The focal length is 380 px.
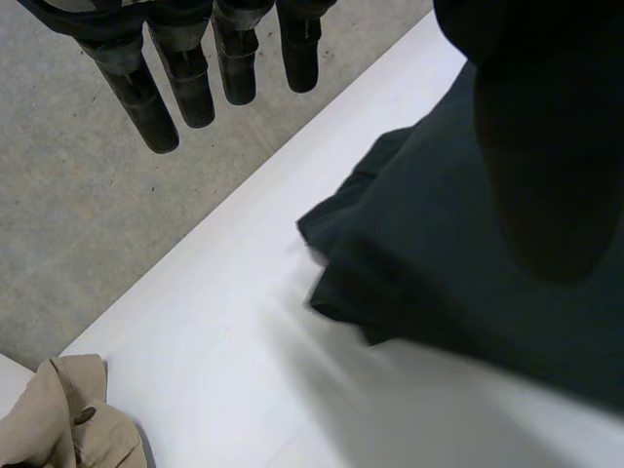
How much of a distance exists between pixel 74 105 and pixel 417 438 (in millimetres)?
659

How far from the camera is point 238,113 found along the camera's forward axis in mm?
699

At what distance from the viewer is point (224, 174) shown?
0.714 m

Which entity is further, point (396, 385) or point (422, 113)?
point (422, 113)

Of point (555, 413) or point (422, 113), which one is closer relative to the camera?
point (555, 413)

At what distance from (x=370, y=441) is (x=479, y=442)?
0.174 ft

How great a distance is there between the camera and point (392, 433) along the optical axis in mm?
188

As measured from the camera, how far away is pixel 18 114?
0.563m

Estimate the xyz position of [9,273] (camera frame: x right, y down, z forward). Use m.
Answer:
(-0.486, 0.058, 0.607)

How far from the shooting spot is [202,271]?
0.502 meters

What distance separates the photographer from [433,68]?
536 millimetres

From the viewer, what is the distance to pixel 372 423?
198 millimetres

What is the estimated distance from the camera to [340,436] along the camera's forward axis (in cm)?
20.4

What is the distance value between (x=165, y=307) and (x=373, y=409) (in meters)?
0.366

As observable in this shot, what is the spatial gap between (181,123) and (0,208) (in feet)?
1.001

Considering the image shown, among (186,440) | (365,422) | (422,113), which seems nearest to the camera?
(365,422)

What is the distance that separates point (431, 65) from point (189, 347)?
0.495 meters

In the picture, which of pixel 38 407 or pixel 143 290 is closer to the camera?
pixel 38 407

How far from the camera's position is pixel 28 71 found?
0.556 metres

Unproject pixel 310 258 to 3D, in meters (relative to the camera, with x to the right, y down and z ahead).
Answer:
(-0.002, 0.020, 0.356)

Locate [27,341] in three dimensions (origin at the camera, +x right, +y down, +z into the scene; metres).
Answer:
(-0.482, 0.177, 0.642)

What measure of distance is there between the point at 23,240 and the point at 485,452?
699 millimetres

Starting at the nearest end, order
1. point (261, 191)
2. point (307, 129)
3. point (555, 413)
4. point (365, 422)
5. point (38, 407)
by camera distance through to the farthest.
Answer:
1. point (555, 413)
2. point (365, 422)
3. point (38, 407)
4. point (261, 191)
5. point (307, 129)
